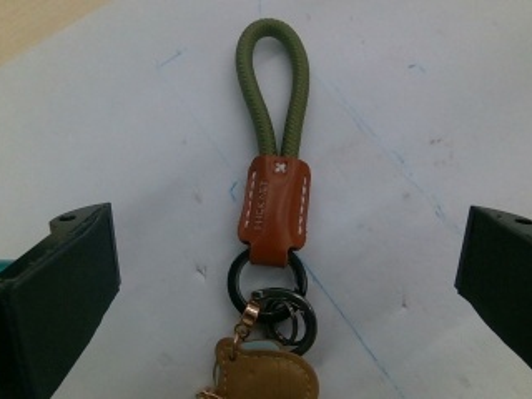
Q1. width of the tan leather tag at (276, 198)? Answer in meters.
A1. 0.022

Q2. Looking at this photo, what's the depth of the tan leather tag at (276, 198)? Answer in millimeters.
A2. 127

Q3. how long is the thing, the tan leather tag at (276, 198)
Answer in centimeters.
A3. 3.9

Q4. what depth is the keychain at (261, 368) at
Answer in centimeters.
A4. 11.6

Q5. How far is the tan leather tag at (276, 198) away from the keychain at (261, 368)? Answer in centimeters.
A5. 5.6

